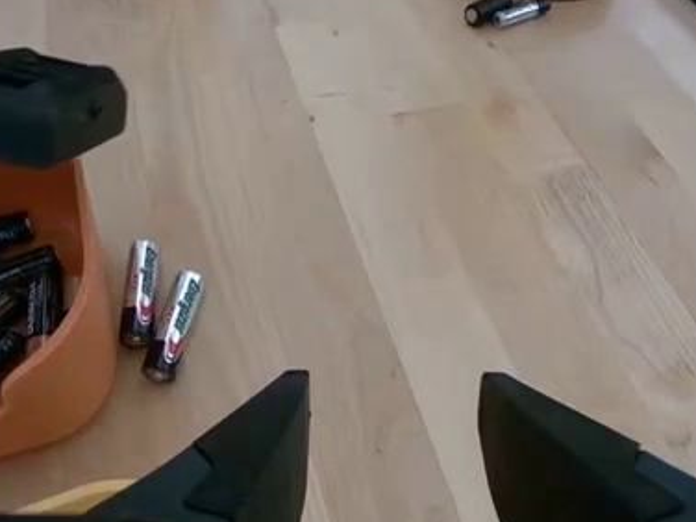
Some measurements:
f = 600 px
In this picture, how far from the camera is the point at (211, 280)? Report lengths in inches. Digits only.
10.9

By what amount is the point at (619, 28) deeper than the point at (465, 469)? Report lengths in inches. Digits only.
7.3

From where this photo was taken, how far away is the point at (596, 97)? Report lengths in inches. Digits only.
14.6

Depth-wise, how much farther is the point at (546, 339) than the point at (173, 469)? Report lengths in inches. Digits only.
8.0

